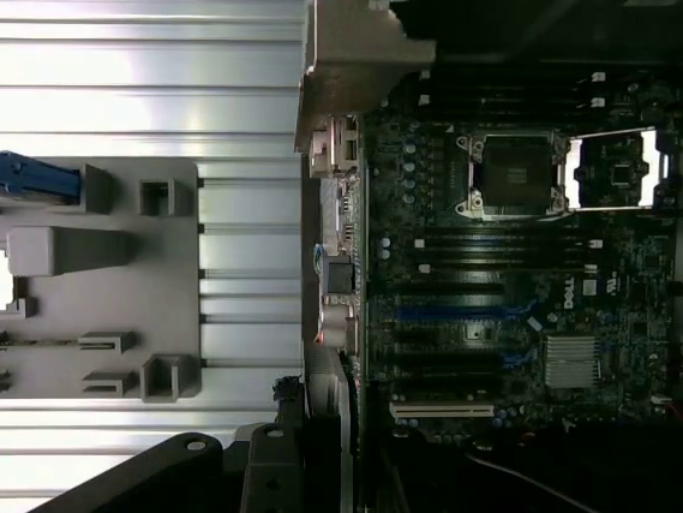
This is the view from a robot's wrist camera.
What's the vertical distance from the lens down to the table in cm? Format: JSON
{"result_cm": 41.2}
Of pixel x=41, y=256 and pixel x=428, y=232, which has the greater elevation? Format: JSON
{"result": "pixel x=41, y=256"}
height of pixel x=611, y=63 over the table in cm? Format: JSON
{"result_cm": 1.6}
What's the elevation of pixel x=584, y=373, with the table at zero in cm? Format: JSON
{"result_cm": 1.7}
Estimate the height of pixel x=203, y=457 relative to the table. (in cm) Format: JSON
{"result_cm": 31.8}
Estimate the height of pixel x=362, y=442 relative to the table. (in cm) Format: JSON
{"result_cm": 29.9}
